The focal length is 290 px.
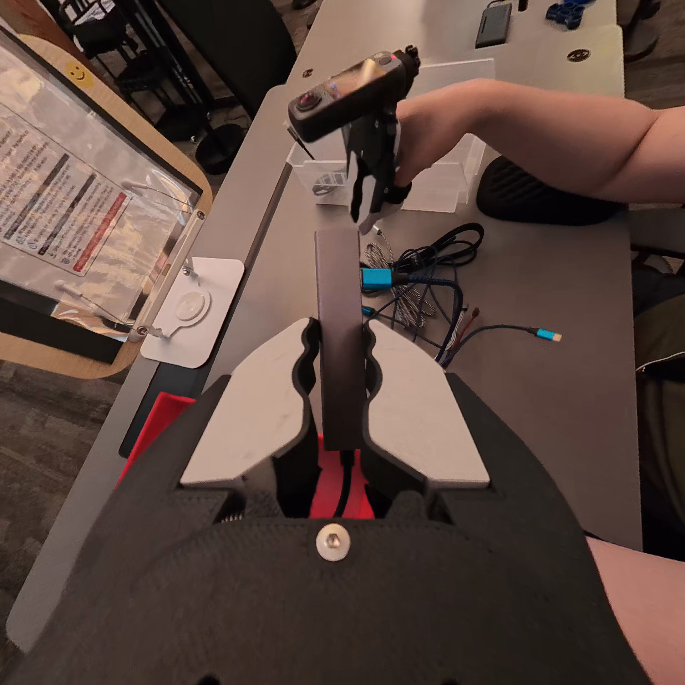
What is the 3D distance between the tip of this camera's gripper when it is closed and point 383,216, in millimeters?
295

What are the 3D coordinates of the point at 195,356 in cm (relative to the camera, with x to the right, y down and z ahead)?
(-26.1, 2.6, 50.9)

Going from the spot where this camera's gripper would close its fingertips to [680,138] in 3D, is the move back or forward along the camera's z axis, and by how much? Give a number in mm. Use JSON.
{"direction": "forward", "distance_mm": 154}

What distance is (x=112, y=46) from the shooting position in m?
1.861

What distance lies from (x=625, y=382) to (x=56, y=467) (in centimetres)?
215.2

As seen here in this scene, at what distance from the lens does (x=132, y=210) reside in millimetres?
376

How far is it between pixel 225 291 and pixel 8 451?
201.7cm

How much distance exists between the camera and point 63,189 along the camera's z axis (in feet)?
1.067

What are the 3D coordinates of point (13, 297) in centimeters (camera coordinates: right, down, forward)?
(-34.1, -4.7, 29.8)

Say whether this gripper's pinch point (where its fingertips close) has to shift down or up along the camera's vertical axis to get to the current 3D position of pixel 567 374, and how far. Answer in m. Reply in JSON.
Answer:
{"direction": "down", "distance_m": 0.048}

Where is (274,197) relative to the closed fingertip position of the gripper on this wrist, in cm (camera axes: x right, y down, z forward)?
(-14.5, -30.0, 46.7)

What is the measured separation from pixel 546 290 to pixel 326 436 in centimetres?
40.1

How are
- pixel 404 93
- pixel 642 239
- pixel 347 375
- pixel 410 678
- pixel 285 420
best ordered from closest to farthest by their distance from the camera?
pixel 410 678 → pixel 285 420 → pixel 347 375 → pixel 404 93 → pixel 642 239

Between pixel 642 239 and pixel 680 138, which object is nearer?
pixel 680 138

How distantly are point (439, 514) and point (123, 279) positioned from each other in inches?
17.53

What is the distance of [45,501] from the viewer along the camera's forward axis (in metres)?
1.382

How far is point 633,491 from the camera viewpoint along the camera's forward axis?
0.295 metres

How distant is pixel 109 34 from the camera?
161.8 cm

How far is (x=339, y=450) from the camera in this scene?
5.17 inches

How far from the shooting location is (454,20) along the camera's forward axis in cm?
70.9

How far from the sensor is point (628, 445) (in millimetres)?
309

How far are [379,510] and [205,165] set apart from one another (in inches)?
88.76

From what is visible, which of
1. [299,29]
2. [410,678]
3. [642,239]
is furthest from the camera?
[299,29]

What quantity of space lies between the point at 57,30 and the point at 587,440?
3.449 metres

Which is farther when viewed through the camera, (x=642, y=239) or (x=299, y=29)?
(x=299, y=29)

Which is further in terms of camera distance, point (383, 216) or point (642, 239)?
point (642, 239)

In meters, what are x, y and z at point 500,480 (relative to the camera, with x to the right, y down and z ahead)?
(0.035, 0.030, 0.063)
